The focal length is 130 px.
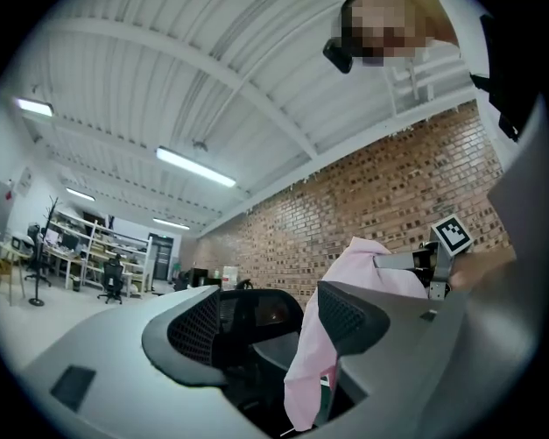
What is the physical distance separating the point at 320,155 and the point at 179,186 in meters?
2.978

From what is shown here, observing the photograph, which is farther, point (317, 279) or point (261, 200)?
point (261, 200)

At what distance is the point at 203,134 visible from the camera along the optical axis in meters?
1.550

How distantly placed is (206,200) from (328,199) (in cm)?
304.5

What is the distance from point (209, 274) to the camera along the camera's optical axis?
317.9 centimetres

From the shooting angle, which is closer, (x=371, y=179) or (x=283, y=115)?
(x=371, y=179)

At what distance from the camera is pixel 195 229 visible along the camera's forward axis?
174.83 inches

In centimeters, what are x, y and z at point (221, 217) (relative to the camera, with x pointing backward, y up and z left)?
(-365.7, 5.0, 152.1)

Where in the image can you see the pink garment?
(320, 356)

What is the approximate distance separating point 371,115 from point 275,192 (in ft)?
6.038

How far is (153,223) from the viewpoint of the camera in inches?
140.78

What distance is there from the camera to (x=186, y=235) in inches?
176.36

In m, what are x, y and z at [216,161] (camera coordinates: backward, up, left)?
(-2.067, 1.008, 0.999)

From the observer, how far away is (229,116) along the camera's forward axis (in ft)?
4.434

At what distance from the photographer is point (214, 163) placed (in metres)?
2.097

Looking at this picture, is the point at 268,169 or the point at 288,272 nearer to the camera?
the point at 288,272

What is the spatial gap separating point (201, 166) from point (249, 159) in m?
0.794

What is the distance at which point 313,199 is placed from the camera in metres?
1.629
